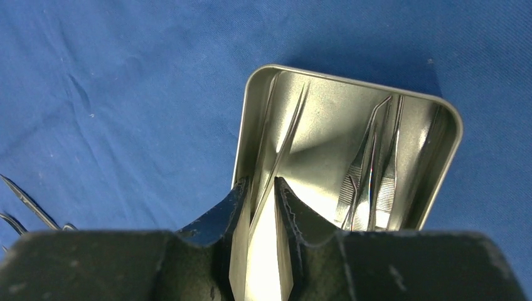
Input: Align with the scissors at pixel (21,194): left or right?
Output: left
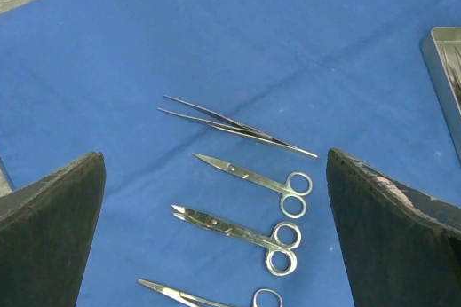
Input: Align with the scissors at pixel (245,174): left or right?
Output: right
